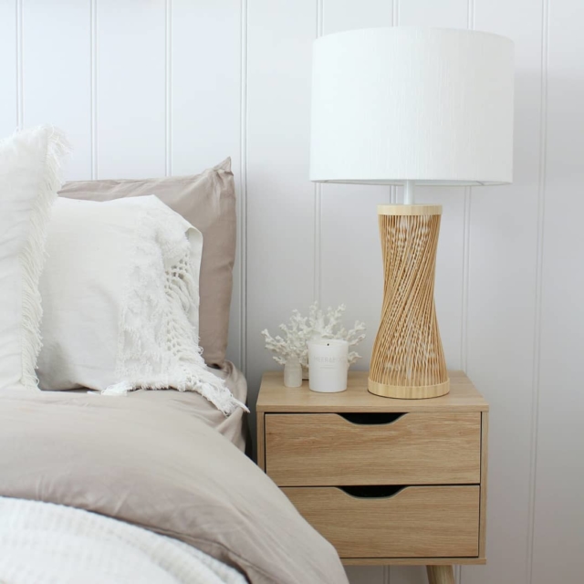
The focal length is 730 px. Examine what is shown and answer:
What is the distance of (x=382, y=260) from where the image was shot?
1.69 meters

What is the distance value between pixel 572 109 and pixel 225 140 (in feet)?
2.78

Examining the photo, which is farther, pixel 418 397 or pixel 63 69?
pixel 63 69

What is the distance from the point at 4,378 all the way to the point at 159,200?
21.4 inches

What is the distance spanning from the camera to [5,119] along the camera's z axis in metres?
1.80

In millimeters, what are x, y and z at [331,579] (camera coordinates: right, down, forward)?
(48, 350, 884)

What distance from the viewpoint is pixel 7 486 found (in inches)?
29.0

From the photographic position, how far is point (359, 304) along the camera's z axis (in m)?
1.82

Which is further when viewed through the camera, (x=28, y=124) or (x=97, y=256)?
(x=28, y=124)

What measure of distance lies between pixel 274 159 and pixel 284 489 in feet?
2.61

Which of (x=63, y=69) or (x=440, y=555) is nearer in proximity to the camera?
(x=440, y=555)

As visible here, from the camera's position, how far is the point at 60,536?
67cm

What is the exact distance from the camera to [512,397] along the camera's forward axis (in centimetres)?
184

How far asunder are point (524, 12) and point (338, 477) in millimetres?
1182

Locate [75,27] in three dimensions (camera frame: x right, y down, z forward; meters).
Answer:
(-0.53, -0.64, 1.78)

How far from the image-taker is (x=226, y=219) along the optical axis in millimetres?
1678

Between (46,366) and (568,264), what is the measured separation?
1252 millimetres

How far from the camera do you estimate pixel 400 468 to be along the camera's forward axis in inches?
57.7

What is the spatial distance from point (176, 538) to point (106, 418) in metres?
0.22

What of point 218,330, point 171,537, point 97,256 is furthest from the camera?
point 218,330

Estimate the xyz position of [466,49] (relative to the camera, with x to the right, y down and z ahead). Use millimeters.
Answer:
(329, -456, 1369)

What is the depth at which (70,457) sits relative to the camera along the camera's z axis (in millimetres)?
771

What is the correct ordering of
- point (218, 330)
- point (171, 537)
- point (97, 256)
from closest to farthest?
1. point (171, 537)
2. point (97, 256)
3. point (218, 330)
